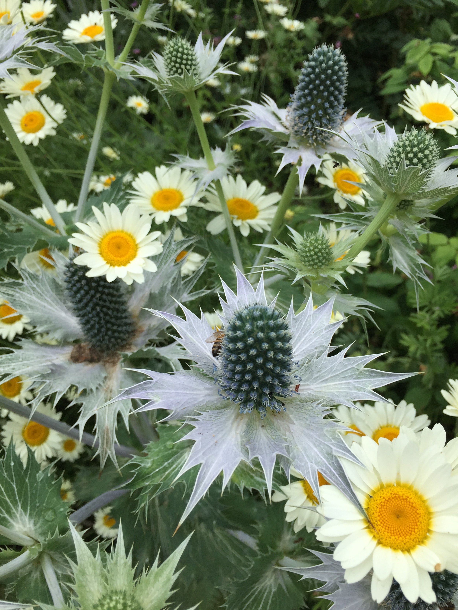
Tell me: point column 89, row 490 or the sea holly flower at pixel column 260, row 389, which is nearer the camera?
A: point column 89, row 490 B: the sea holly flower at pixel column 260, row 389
B
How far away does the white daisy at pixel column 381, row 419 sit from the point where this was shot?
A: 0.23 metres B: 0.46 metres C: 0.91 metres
A
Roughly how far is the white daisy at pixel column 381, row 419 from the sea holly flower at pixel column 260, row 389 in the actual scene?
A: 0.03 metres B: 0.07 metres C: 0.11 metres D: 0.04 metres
B
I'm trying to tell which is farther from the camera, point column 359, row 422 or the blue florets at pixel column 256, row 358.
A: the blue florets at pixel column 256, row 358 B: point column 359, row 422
B
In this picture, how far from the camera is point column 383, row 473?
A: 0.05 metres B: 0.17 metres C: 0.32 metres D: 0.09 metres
B
